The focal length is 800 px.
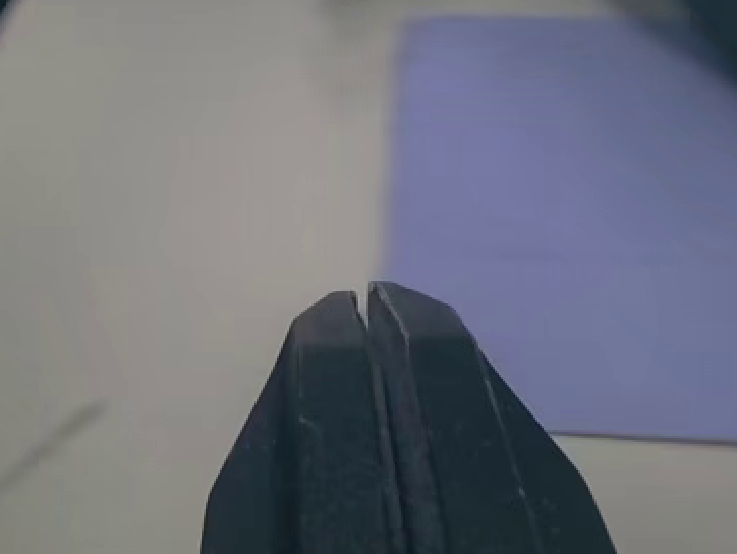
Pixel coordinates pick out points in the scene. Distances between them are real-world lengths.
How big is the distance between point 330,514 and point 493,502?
0.01 metres

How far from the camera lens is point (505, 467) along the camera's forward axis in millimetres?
67

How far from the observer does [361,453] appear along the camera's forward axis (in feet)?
0.22

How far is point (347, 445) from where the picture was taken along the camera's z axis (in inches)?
2.62

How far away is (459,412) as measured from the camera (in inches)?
2.77

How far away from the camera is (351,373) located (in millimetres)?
74

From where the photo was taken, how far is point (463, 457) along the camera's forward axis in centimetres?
6.7

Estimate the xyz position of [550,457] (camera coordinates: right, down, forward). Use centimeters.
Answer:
(1.5, 1.5, 7.0)

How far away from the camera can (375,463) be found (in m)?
0.07

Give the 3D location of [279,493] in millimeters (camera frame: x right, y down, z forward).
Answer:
(-7, 17, 64)

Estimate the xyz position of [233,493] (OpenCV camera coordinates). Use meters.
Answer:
(-0.011, 0.018, 0.067)

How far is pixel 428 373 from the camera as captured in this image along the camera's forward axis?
7.4cm

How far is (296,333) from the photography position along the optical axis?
83mm
